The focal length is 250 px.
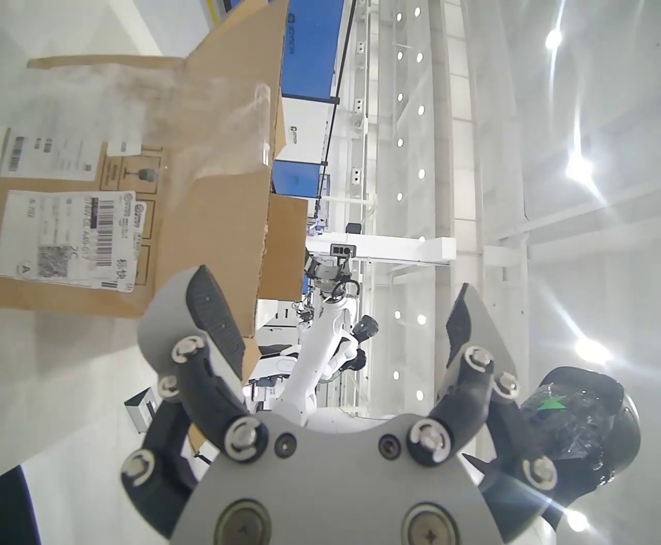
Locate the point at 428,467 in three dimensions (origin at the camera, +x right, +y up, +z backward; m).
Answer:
(0.021, -0.044, -0.054)

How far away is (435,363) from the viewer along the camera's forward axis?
16.654 feet

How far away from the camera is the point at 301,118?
300.7 centimetres

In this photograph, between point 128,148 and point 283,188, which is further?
point 283,188

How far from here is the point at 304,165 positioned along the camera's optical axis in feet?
13.023

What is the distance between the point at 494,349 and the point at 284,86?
3.276 meters

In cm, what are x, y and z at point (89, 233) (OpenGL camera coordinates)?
(-20.4, 3.2, -19.2)

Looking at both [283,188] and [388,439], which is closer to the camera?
[388,439]

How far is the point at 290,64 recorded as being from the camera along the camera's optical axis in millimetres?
2346

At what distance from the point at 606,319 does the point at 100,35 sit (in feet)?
14.982

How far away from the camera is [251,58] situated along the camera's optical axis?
0.564 ft

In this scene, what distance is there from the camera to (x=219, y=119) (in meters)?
0.188

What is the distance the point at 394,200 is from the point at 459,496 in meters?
6.447

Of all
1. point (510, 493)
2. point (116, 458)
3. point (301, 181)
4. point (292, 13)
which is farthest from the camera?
point (301, 181)

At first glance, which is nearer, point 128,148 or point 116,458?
point 128,148

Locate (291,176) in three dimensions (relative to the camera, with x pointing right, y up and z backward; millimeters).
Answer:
(-793, 1684, -4294)

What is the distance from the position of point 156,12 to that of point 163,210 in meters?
1.870

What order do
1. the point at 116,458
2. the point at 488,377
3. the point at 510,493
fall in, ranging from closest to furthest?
the point at 510,493 → the point at 488,377 → the point at 116,458

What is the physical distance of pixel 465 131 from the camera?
4644 millimetres

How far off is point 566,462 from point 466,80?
6.317m

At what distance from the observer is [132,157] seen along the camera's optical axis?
0.652 feet

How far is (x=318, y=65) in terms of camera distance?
2343mm

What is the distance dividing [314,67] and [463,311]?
3.056m
